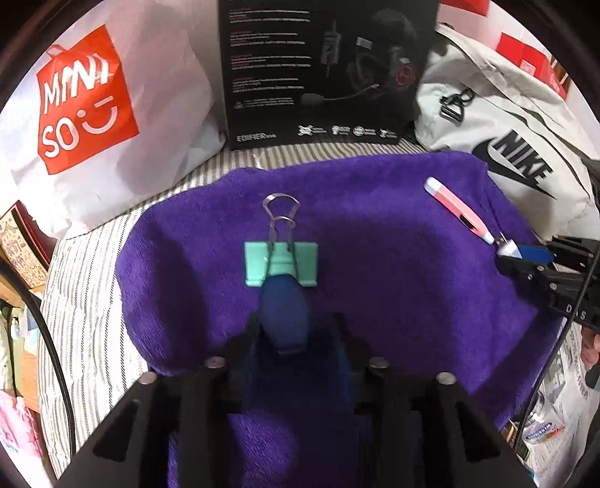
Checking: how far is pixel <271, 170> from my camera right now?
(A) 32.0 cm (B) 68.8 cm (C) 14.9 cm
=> (C) 14.9 cm
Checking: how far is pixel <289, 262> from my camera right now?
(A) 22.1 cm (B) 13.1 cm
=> (B) 13.1 cm
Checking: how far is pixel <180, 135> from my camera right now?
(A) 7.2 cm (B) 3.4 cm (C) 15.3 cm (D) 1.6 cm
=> (C) 15.3 cm
